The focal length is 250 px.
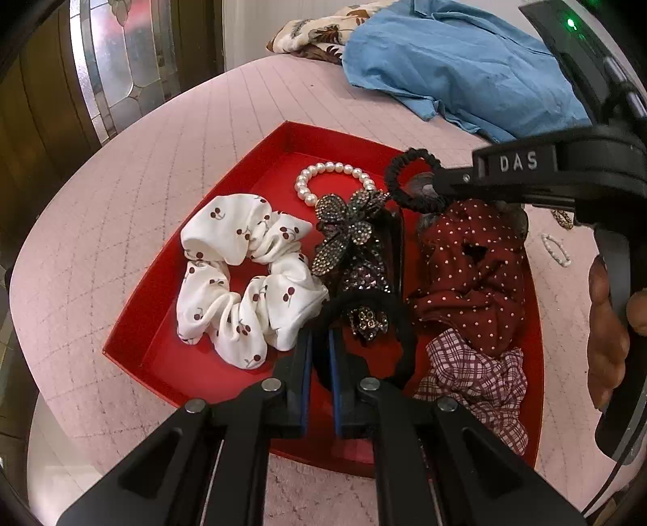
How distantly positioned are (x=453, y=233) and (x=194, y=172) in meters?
0.226

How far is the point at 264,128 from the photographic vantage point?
0.260 meters

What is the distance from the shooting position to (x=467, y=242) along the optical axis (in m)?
0.125

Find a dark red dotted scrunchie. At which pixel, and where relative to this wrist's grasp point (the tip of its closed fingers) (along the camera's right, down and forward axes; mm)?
(473, 267), offset (86, -37, -10)

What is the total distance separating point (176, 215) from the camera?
6.78 inches

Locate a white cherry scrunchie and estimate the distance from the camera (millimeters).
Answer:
(243, 275), 149 millimeters

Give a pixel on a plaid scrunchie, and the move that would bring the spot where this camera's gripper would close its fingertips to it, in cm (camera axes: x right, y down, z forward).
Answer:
(477, 380), offset (7.9, 2.1, -3.2)

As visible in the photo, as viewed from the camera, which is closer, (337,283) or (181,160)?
(337,283)

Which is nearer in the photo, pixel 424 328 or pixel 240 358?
pixel 240 358

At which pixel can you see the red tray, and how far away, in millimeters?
[162, 352], 114 millimeters

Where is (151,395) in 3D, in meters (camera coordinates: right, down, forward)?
(-0.098, 0.071, 0.104)

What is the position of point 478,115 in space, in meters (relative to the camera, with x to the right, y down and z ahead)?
(0.328, -0.323, 0.364)

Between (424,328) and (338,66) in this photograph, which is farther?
(338,66)

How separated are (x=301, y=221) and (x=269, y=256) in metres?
0.025

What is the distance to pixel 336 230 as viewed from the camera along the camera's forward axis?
12.8cm

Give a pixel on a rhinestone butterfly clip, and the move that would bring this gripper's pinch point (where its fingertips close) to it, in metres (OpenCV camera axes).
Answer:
(348,227), offset (0.014, -0.057, -0.006)

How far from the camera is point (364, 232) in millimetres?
118

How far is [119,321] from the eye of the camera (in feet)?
0.289

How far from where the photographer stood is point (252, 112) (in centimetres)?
28.7

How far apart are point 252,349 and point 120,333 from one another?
0.069m

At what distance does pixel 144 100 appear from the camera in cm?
49.9

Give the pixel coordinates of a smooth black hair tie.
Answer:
(402,324)

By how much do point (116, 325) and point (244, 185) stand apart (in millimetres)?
134
